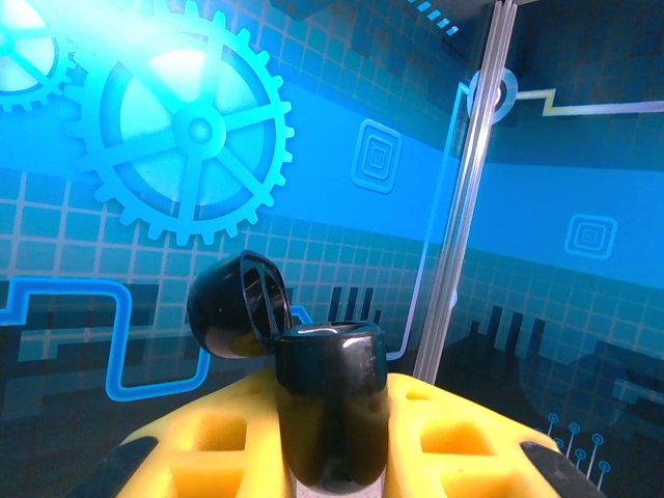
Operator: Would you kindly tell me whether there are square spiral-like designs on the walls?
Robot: Yes, there are.
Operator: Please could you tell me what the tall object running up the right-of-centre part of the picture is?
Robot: It is a silver metal post standing where the decorated panels meet.
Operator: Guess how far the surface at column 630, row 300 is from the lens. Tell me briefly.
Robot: 26.7 in or so.
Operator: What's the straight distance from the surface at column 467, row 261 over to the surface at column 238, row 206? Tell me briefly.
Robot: Somewhere around 21.7 in.
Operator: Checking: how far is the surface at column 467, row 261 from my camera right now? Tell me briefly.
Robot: Approximately 35.2 in.
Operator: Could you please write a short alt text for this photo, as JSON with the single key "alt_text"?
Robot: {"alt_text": "Yellow gripper fingers and glossy black objects in front of blue panels decorated with gears and circuit-like lines"}
